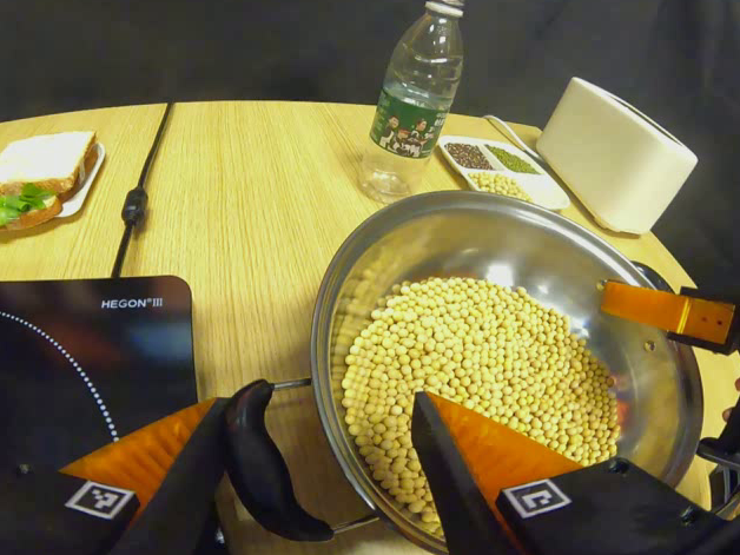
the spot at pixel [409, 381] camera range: 20.8 centimeters
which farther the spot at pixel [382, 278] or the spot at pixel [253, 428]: The spot at pixel [382, 278]
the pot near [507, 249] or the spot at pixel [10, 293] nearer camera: The spot at pixel [10, 293]
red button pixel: No red button in this image
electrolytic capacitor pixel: Electrolytic capacitor not found
